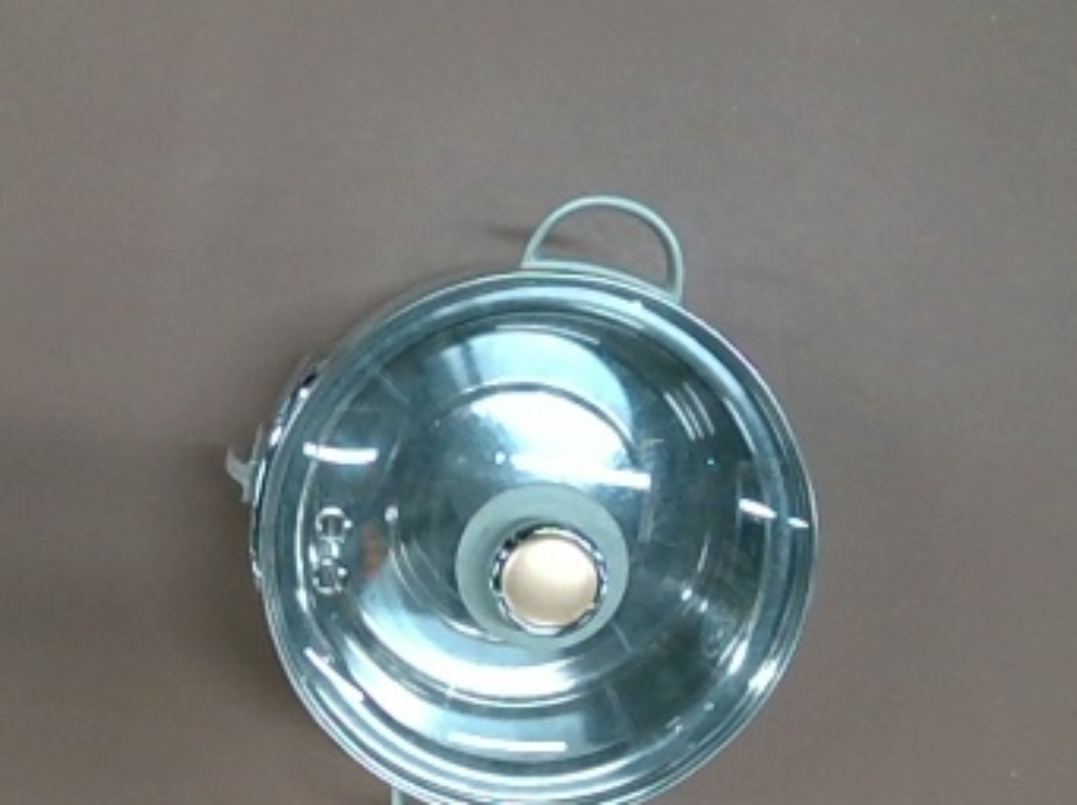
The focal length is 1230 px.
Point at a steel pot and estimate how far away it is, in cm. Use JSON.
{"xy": [535, 519], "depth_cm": 48.5}
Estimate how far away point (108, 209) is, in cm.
63.5
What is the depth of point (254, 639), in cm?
66.1
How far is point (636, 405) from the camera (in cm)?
58.9
